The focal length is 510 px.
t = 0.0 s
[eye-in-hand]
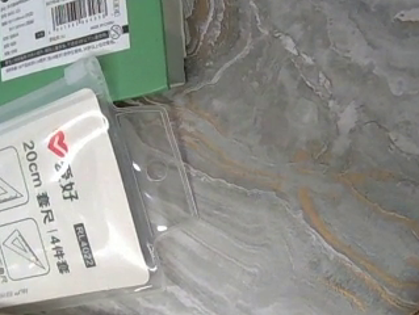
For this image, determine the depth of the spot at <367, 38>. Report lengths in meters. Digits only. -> 0.161
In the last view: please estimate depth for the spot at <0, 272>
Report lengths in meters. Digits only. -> 0.215
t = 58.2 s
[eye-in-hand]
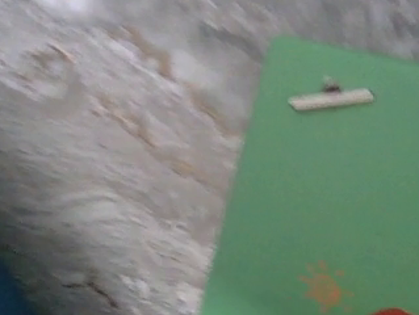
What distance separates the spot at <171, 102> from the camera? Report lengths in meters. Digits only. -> 0.142
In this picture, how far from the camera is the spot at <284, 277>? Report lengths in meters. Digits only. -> 0.110
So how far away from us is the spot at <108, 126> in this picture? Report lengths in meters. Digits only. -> 0.152
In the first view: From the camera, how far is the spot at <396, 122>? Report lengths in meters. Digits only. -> 0.156
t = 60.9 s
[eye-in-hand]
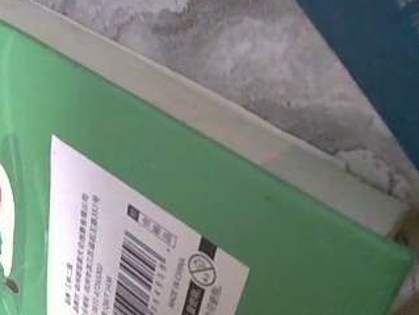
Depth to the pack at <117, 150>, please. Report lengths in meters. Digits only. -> 0.080
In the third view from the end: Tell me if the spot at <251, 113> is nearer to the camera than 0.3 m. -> yes
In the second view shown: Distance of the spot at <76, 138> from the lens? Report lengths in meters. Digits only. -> 0.158
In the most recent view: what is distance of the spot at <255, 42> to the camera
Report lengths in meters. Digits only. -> 0.073
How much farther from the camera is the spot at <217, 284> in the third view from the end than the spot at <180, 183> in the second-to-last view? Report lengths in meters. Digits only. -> 0.040
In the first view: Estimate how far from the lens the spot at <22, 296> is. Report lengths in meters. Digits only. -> 0.212
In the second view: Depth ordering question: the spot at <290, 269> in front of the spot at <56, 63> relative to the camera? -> yes
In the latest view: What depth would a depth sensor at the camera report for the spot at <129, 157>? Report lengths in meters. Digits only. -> 0.078
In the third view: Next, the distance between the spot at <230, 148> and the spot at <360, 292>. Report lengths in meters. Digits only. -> 0.025
